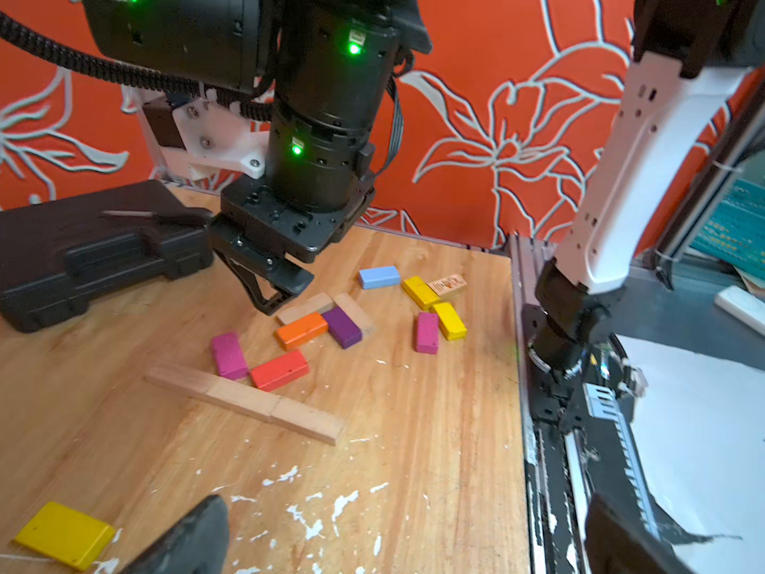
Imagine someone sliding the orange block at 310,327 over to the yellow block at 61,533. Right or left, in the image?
Left.
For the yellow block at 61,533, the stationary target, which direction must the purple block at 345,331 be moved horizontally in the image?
Left.
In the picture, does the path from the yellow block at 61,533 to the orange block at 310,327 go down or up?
Up.
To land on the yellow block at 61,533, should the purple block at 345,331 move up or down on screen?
Down.
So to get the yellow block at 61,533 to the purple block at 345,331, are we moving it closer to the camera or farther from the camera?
Farther.
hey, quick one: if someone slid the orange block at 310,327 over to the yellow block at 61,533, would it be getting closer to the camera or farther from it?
Closer.
